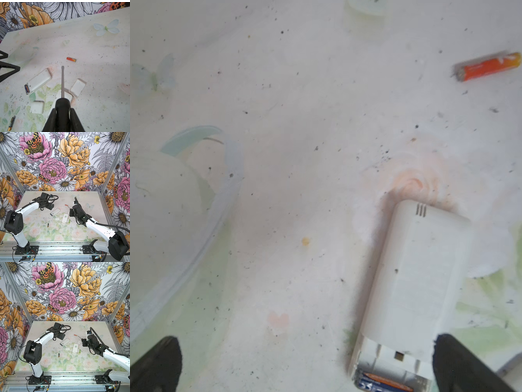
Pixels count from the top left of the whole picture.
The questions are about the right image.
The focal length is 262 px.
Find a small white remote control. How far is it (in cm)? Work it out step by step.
Location: (414, 285)
Opposite edges: (370, 292), (449, 315)
Size in the image = sqrt((449 - 370)^2 + (315 - 292)^2) = 82 px
True size ≈ 5.4 cm
Distance from the camera = focal length * true size / size in the image = 262 * 5.4 / 82 = 17.3 cm
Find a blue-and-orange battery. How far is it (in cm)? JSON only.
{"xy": [387, 387], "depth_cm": 17.8}
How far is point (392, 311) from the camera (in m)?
0.178
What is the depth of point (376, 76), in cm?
21.2
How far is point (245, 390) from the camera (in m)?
0.197
